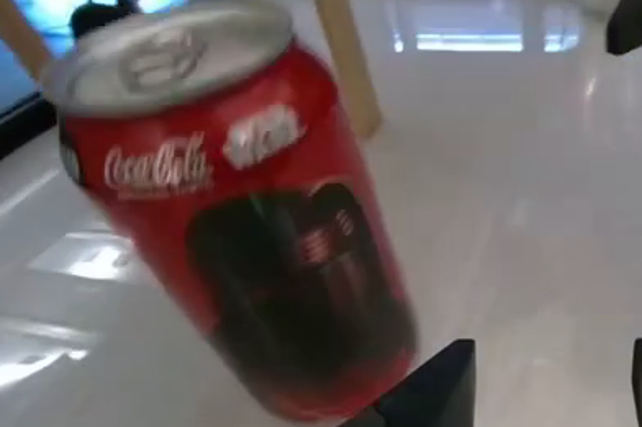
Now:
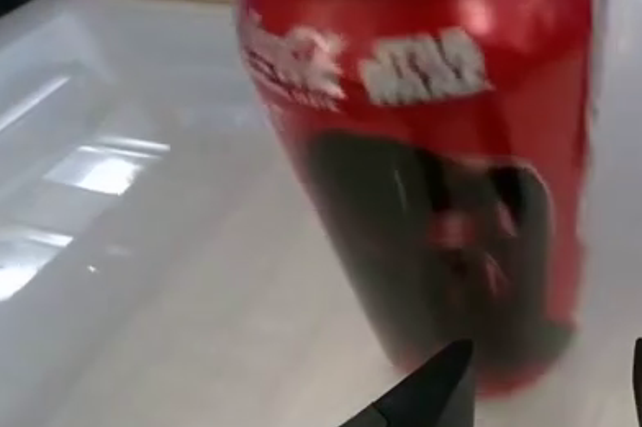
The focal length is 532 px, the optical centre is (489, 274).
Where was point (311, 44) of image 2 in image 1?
moved
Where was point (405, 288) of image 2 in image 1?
moved
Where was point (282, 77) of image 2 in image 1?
moved
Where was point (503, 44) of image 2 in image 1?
moved
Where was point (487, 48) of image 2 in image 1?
moved
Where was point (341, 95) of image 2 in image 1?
moved
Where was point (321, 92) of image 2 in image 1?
moved
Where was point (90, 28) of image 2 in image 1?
hidden
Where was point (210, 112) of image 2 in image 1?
hidden
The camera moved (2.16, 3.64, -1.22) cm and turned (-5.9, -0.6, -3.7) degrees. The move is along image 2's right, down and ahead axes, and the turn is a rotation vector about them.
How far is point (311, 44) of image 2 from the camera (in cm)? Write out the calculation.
Same point in image 1: it moved, so can't triangulate
Depth ≈ 8.1 cm
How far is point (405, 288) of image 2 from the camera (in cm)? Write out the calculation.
Same point in image 1: it moved, so can't triangulate
Depth ≈ 11.9 cm
